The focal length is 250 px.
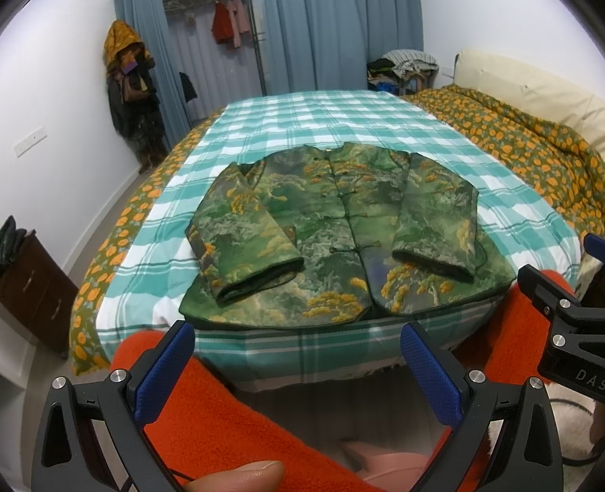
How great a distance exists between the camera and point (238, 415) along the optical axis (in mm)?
217

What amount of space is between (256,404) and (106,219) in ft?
7.090

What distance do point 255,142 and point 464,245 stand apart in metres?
0.828

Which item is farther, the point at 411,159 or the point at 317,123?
the point at 317,123

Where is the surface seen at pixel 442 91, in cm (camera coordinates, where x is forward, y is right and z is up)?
(130.8, 102.0, 112.8)

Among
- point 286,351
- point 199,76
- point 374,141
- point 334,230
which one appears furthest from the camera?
point 199,76

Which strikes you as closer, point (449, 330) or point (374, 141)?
point (449, 330)

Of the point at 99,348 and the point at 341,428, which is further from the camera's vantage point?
the point at 341,428

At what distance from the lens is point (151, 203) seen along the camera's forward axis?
25.80 inches

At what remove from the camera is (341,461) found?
19.79 inches

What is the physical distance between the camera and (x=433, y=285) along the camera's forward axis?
0.327 meters

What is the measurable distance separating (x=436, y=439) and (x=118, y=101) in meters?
3.058

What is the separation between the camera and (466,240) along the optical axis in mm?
360

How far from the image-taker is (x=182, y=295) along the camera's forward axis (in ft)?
1.300

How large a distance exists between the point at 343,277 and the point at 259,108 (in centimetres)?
143.7

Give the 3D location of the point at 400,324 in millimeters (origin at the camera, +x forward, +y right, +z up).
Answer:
(324, 143, -113)

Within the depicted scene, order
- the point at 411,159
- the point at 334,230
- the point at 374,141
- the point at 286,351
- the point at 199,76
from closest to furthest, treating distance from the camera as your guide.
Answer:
1. the point at 286,351
2. the point at 334,230
3. the point at 411,159
4. the point at 374,141
5. the point at 199,76

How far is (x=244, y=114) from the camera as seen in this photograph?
4.326ft

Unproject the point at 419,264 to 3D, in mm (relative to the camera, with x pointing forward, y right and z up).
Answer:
(358, 185, -28)

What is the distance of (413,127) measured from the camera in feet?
3.230

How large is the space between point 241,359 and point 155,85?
2.790m

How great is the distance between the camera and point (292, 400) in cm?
66.6

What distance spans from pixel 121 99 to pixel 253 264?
94.92 inches
